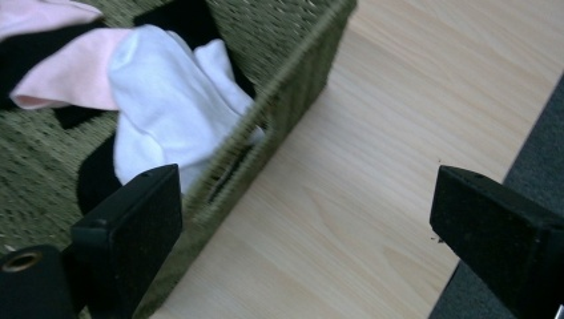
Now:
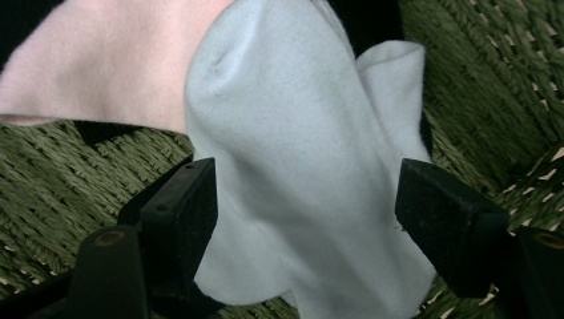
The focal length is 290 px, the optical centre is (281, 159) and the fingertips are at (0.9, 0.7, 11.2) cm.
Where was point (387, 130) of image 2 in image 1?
[208, 75]
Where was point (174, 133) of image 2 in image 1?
[111, 113]
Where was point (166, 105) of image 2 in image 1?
[105, 97]
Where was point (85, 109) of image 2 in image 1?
[61, 95]
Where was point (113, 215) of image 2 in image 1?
[76, 171]
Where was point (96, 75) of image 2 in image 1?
[67, 81]
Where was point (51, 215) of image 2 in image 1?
[38, 180]
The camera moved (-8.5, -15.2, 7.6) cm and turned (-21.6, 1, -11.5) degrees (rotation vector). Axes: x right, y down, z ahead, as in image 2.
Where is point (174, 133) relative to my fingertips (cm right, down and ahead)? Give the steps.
In image 1: (111, 113)
Lens distortion: small
Corrected for the turn = (111, 113) rotated by (21.6, -1, 11.5) degrees = (101, -56)
Shift in y = -56 - 133 = -189 px
Pixels from centre = -56 - 159 = -215 px
Depth = (focal length * move down - pixels from centre * move ahead) / shift = (290 * (-15.2) - (-215) * 7.6) / (-189) = (-4408 - (-1634)) / (-189) = -2774 / (-189) = 14.7 cm
Right of the camera = (x - centre x) * depth / focal length = (174 - 281) * 14.7 / 290 = -5.4 cm
Down from the camera = (y - centre y) * depth / focal length = (133 - 159) * 14.7 / 290 = -1.3 cm
From the fingertips = (right, down, depth) - fingertips = (-5.4, -1.3, 14.7) - (0.9, 0.7, 11.2) = (-6.3, -2.0, 3.5) cm
Between the fingers? no
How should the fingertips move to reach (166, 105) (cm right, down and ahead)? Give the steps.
In image 1: (105, 97)
Lens distortion: small
Corrected for the turn = (105, 97) rotated by (21.6, -1, 11.5) degrees = (93, -81)
Shift in y = -81 - 105 = -186 px
Pixels from centre = -81 - 159 = -240 px
Depth = (focal length * move down - pixels from centre * move ahead) / shift = (290 * (-15.2) - (-240) * 7.6) / (-186) = (-4408 - (-1824)) / (-186) = -2584 / (-186) = 13.9 cm
Right of the camera = (x - centre x) * depth / focal length = (166 - 281) * 13.9 / 290 = -5.5 cm
Down from the camera = (y - centre y) * depth / focal length = (105 - 159) * 13.9 / 290 = -2.6 cm
From the fingertips = (right, down, depth) - fingertips = (-5.5, -2.6, 13.9) - (0.9, 0.7, 11.2) = (-6.4, -3.3, 2.7) cm
Between the fingers? no
